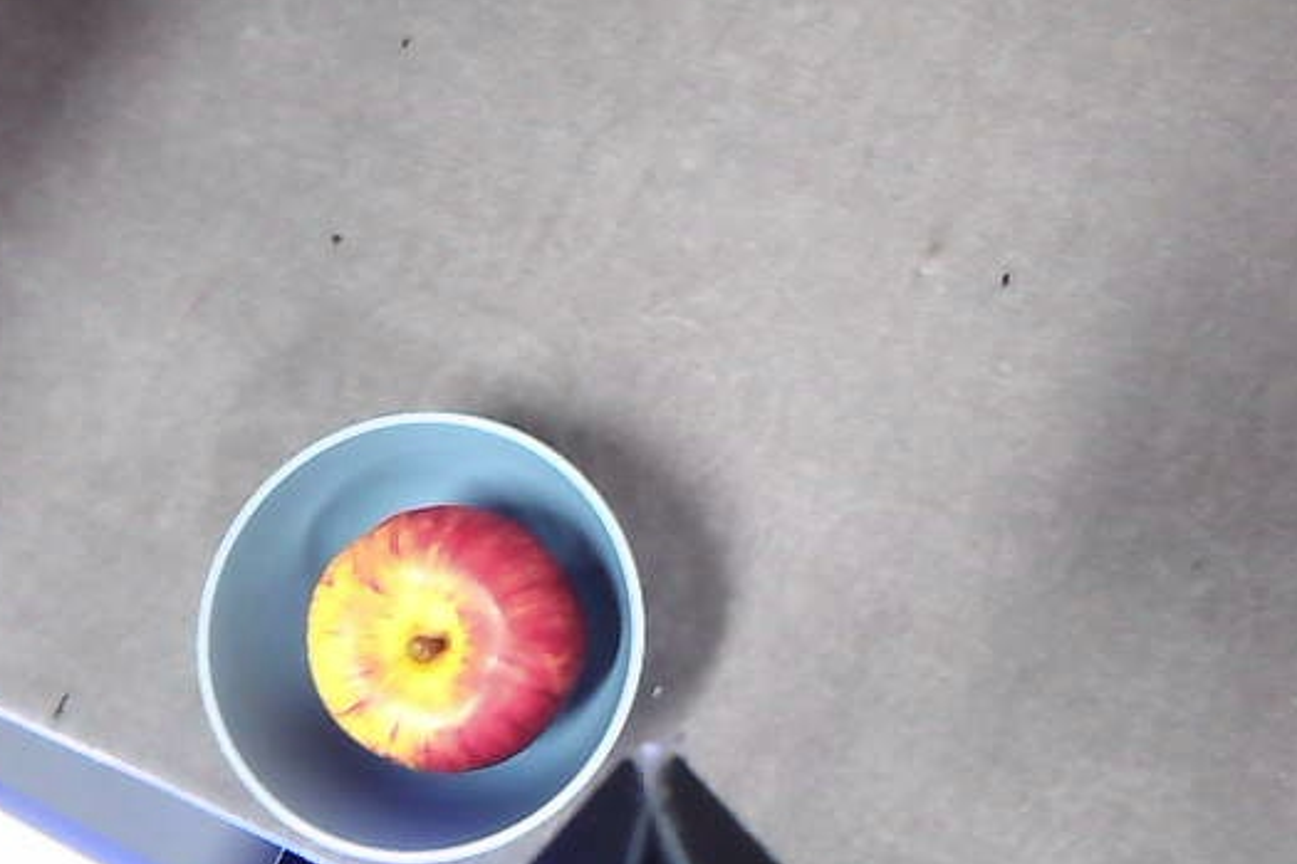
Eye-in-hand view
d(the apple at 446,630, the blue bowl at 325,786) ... 0.06 m
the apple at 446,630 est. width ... 0.07 m
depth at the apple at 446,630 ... 0.29 m
